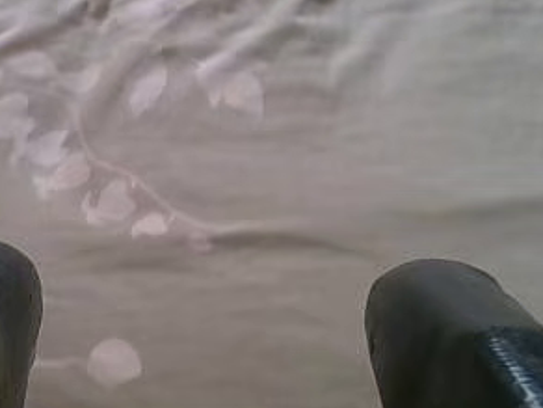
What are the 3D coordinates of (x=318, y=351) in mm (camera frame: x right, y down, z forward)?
(18, 59, 303)

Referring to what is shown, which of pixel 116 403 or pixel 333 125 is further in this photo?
pixel 333 125

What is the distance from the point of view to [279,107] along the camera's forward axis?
14.38 inches

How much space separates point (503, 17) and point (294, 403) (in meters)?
0.226

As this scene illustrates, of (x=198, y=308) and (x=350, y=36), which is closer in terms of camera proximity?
(x=198, y=308)

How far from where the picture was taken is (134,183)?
1.116ft

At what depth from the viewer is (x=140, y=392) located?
0.956 ft

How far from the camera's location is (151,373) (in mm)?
295

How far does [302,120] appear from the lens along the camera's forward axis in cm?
36.2

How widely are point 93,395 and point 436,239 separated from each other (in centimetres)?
15.8

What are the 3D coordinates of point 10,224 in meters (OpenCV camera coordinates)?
(-0.119, 0.009, 0.327)

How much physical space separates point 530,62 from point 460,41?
3.4 cm

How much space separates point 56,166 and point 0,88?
59 mm

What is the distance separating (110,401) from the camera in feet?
0.947

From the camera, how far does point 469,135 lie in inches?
14.21

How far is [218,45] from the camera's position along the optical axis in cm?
38.5

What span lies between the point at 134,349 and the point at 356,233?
0.107 metres

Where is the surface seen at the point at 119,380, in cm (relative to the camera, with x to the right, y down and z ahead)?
(-6.1, 7.1, 29.3)

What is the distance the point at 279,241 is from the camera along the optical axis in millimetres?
327

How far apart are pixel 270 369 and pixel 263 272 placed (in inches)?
1.66
